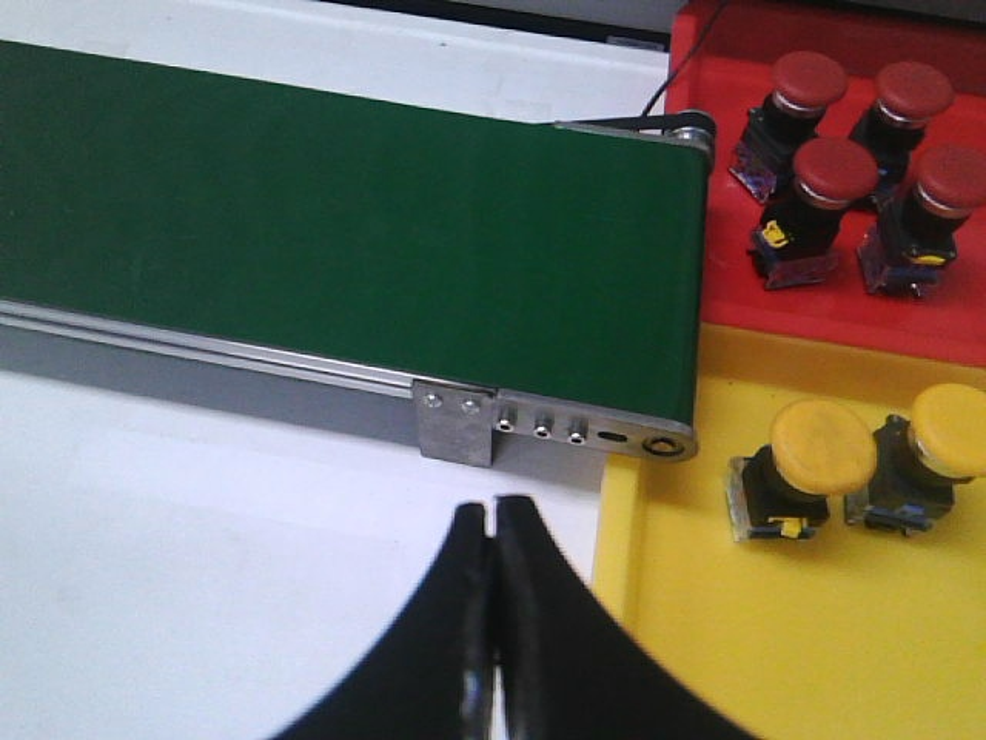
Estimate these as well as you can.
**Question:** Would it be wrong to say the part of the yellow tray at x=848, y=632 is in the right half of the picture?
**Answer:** No

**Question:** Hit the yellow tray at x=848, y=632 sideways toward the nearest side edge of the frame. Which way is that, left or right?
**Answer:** Right

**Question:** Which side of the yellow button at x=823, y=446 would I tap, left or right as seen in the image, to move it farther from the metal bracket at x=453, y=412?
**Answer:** Left

